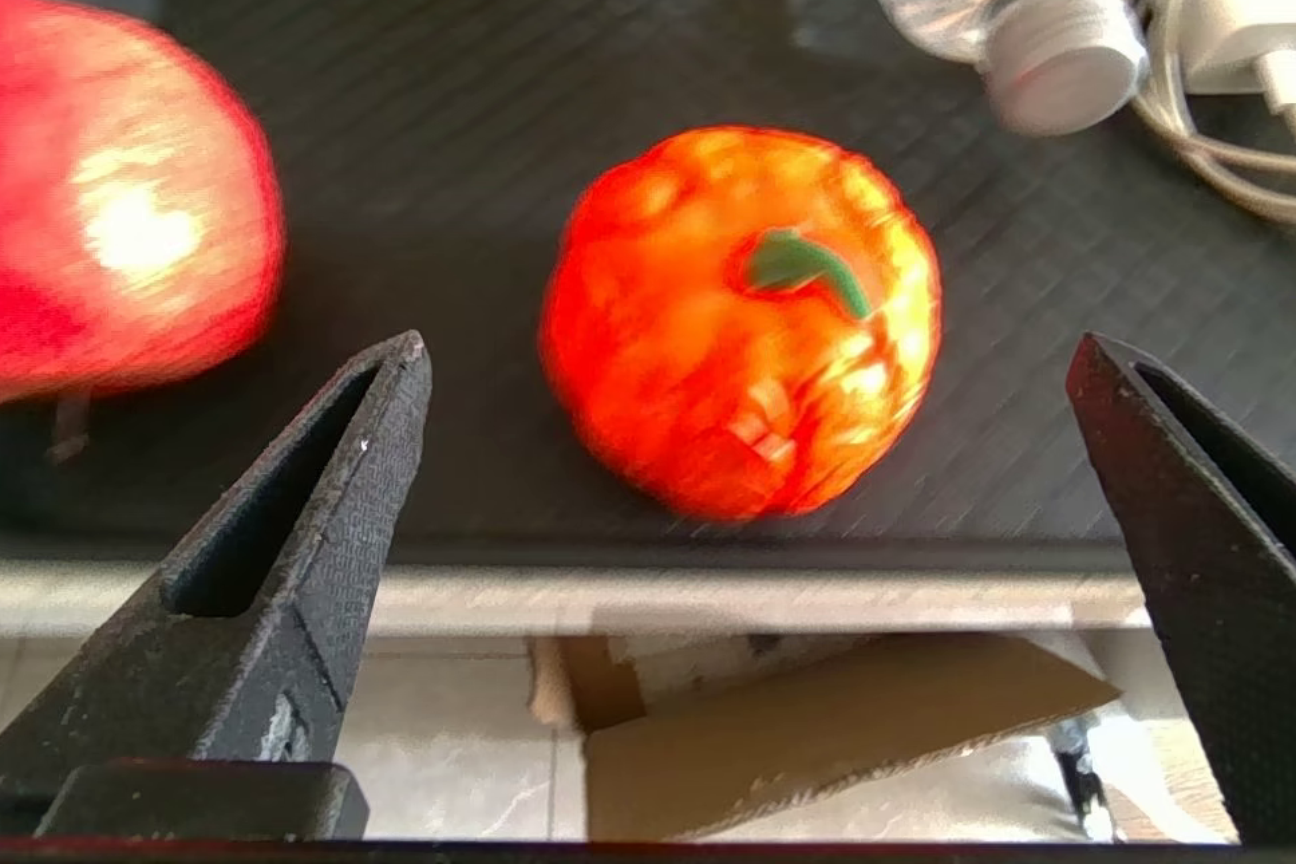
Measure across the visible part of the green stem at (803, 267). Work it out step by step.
Actual size ≈ 2.0 cm
Endpoints: (751, 252), (861, 285)
Size in the image = √((861 - 751)² + (285 - 252)²) = 115 px
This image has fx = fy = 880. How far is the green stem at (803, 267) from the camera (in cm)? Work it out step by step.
Distance from the camera = focal length × actual size / size in the image = 880 × 2.0 / 115 = 15.3 cm
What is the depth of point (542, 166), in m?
0.230
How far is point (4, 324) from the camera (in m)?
0.140
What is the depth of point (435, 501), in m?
0.193
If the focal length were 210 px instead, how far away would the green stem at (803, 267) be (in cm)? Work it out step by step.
Distance from the camera = focal length × actual size / size in the image = 210 × 2.0 / 115 = 3.7 cm
